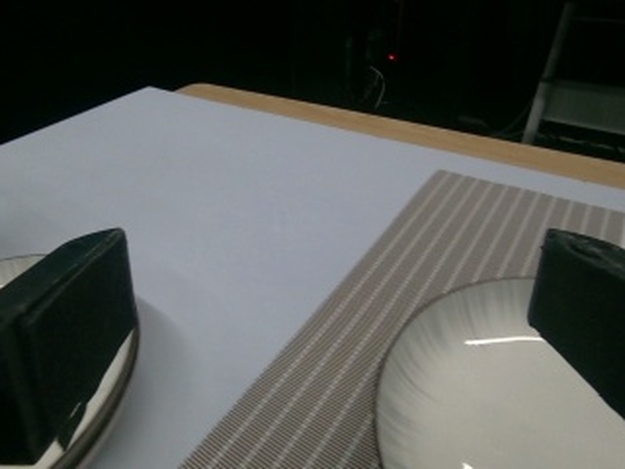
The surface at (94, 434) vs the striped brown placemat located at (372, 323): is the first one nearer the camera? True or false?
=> true
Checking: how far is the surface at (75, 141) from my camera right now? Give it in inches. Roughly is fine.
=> About 19 inches from the camera.
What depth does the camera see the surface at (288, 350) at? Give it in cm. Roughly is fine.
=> That's 25 centimeters.
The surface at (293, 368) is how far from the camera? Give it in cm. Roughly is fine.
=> Looks like 24 centimeters.
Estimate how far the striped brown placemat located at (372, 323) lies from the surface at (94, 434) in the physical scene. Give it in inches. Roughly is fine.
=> Roughly 6 inches.
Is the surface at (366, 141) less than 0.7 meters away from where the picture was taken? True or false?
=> true
